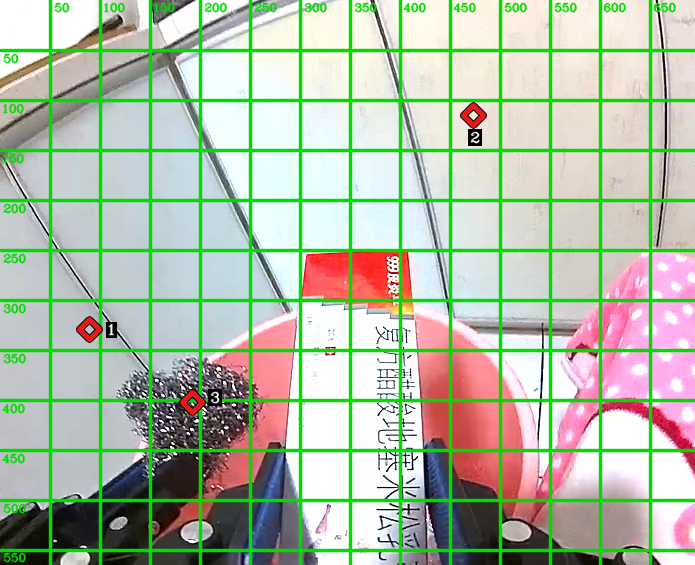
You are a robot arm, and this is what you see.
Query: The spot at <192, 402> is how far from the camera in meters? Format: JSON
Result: {"result_m": 0.166}
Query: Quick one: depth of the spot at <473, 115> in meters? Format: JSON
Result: {"result_m": 0.569}
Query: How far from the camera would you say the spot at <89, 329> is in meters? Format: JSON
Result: {"result_m": 0.520}
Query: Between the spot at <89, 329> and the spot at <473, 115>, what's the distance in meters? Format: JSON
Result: {"result_m": 0.632}
